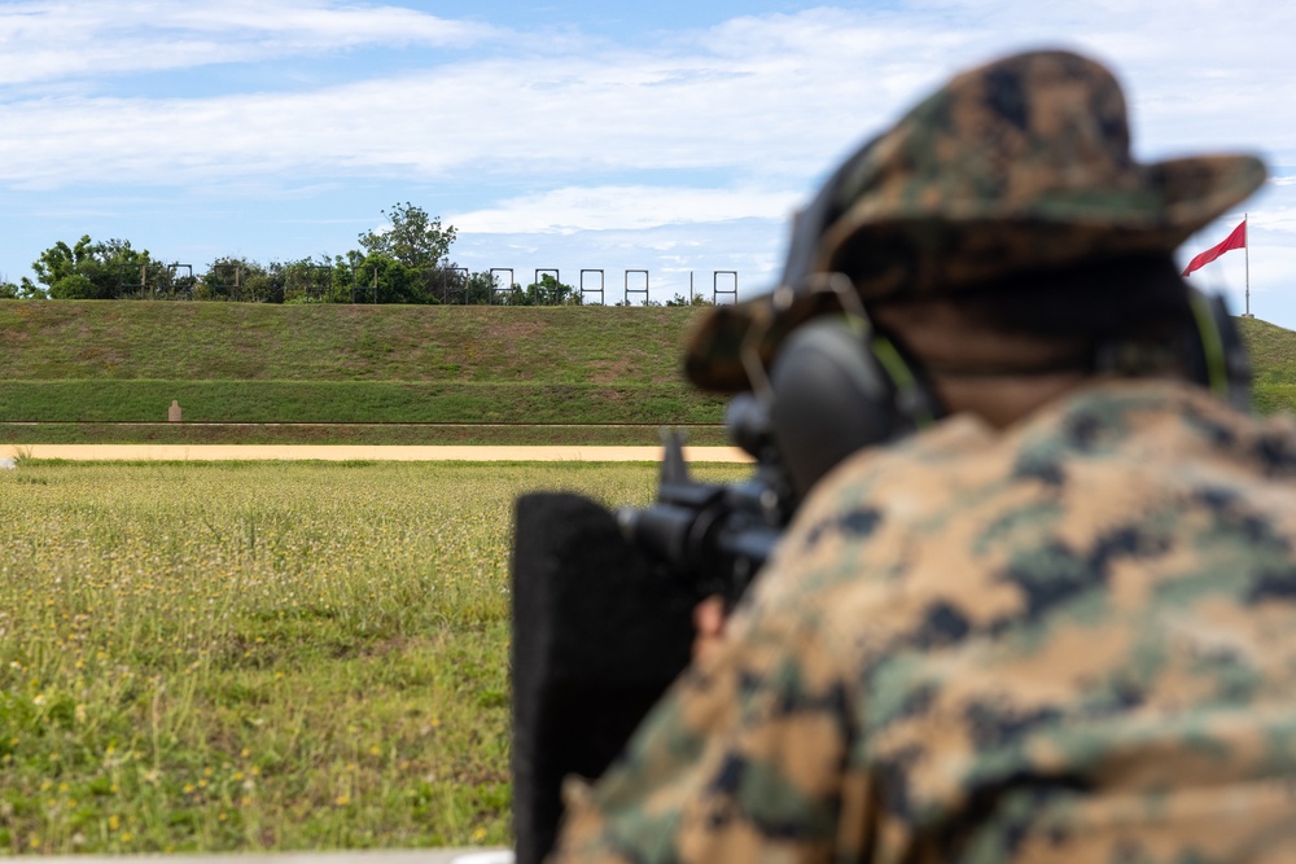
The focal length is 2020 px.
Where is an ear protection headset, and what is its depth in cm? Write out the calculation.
Position in the image: (894, 389)
Edges: (751, 373), (1244, 354)
Size in pixels = sqrt((1244 - 751)^2 + (373 - 354)^2) = 493 px
Real size ≈ 25.8 cm
Distance = focal length * real size / size in pixels = 2020 * 25.8 / 493 = 105.7 cm
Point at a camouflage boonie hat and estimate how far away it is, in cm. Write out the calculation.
Position in the image: (981, 202)
Edges: (690, 342), (1249, 156)
Size in pixels = sqrt((1249 - 690)^2 + (342 - 156)^2) = 589 px
Real size ≈ 30.0 cm
Distance = focal length * real size / size in pixels = 2020 * 30.0 / 589 = 102.9 cm
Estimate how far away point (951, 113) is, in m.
1.027
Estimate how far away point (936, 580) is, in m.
0.903
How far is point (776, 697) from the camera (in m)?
0.913
